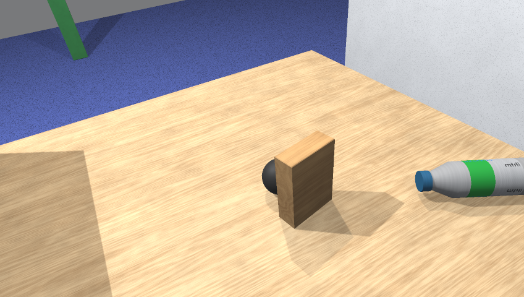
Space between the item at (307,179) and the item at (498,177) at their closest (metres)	0.12 m
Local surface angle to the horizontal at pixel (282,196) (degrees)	90°
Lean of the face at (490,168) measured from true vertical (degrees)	72°
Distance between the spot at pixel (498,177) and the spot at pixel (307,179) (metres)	0.26 m
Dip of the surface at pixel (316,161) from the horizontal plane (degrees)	90°
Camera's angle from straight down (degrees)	53°
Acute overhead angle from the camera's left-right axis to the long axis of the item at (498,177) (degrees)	1°
